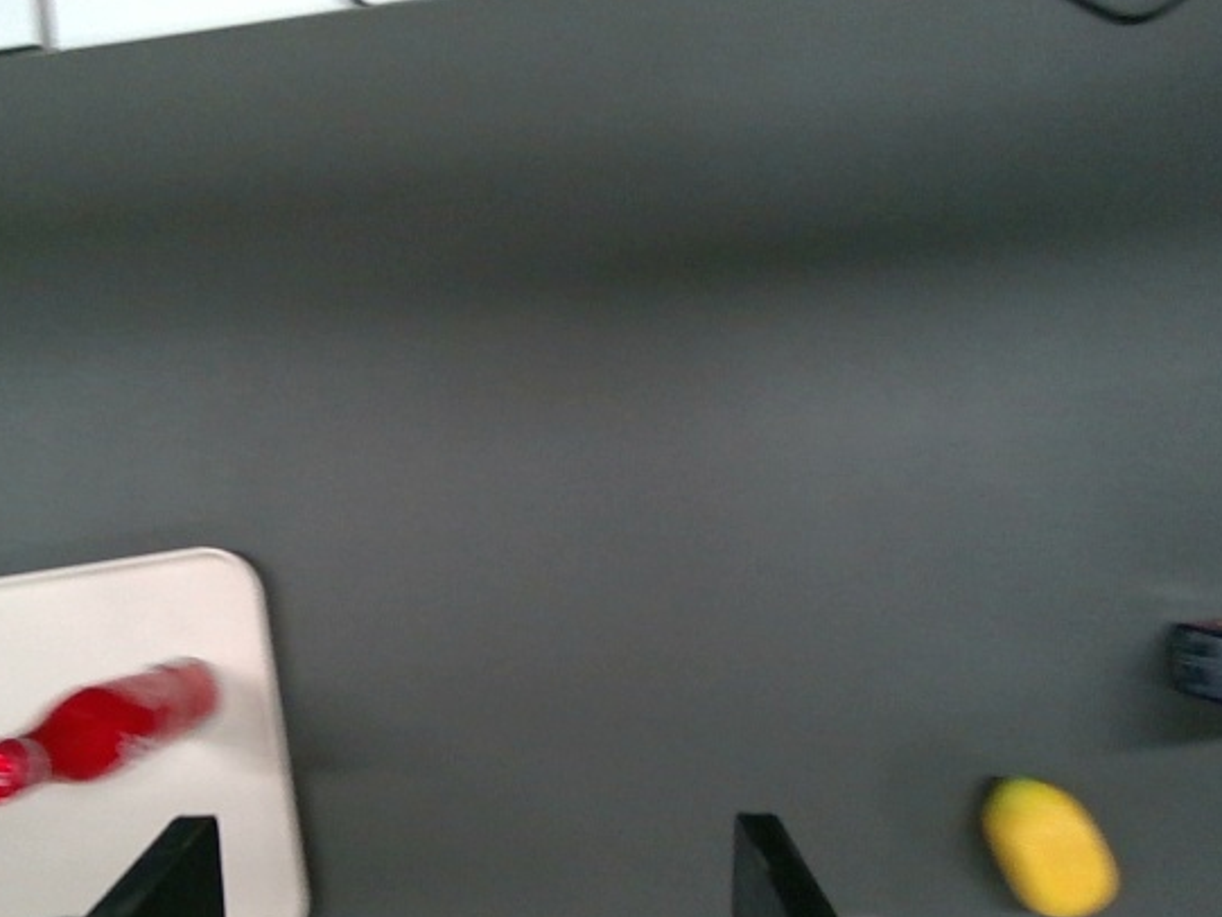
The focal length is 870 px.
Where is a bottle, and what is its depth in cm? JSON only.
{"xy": [109, 723], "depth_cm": 43.8}
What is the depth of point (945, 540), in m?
0.536
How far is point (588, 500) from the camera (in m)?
0.552
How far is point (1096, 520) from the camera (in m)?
0.528
